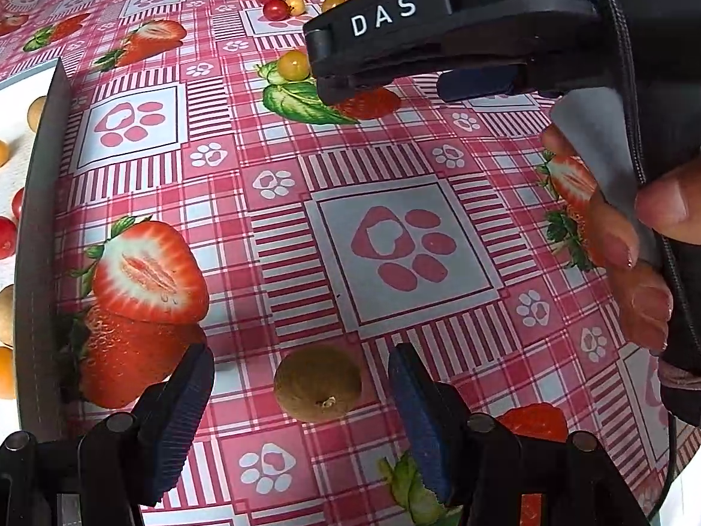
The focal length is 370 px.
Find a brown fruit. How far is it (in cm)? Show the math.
Pixel: (319, 379)
Edge pixels: (274, 389), (360, 376)
Size in pixels = √((360 − 274)² + (389 − 376)²) = 87 px
True size ≈ 2.7 cm
Depth = focal length × true size ÷ size in pixels = 370 × 2.7 ÷ 87 = 11.5 cm
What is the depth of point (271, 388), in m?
0.128
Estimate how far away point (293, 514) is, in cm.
10.4
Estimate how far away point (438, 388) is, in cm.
8.9
